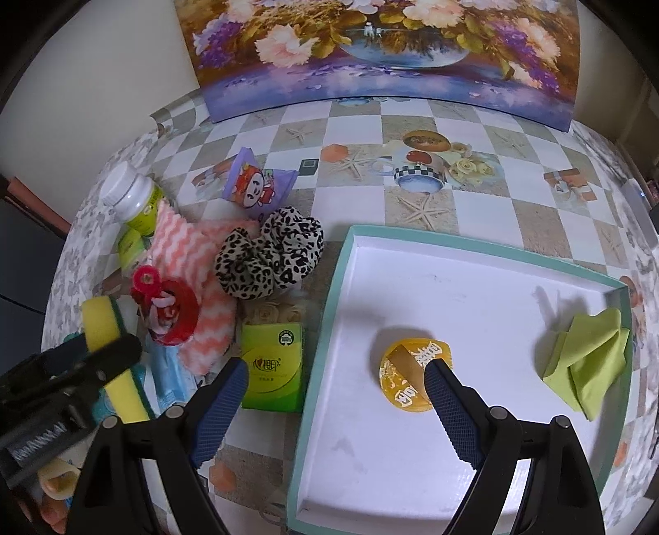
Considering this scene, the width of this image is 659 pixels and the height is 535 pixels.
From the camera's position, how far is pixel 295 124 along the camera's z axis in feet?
0.896

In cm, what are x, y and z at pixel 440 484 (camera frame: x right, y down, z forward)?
(8.0, 14.6, 13.4)

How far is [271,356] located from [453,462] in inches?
6.13

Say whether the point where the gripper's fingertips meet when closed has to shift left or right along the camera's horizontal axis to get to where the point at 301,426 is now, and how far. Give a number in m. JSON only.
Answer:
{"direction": "left", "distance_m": 0.022}

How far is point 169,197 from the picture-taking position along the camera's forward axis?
279mm

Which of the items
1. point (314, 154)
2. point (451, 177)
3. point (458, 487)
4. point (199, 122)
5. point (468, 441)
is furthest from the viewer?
point (199, 122)

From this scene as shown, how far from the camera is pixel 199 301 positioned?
0.182m

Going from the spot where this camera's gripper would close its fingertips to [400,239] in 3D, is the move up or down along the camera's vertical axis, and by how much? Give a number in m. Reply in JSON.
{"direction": "up", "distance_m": 0.074}

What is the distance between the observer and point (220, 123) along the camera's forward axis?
31.6 centimetres

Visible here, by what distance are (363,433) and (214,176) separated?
0.317 meters

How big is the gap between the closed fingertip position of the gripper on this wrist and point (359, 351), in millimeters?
52

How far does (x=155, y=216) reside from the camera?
224 mm

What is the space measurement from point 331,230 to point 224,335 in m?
0.125

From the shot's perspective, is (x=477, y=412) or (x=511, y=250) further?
(x=511, y=250)

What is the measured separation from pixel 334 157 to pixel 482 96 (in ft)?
0.793

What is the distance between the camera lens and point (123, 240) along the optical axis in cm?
24.3

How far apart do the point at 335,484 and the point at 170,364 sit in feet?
0.556

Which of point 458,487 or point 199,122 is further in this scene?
point 199,122

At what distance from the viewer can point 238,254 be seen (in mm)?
168

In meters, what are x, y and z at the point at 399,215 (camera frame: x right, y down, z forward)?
(0.057, -0.064, 0.207)

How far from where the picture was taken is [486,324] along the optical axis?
0.543 feet

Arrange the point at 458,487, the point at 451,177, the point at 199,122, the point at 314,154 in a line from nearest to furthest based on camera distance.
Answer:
the point at 458,487 → the point at 451,177 → the point at 314,154 → the point at 199,122

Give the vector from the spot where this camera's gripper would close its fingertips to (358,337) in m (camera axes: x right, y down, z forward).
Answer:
(0.017, -0.002, 0.051)

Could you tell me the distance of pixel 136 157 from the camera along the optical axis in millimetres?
363

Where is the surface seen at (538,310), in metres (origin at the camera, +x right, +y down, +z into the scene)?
(0.170, 0.018, 0.159)

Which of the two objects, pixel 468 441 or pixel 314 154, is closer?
pixel 468 441

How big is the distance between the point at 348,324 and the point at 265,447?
0.393ft
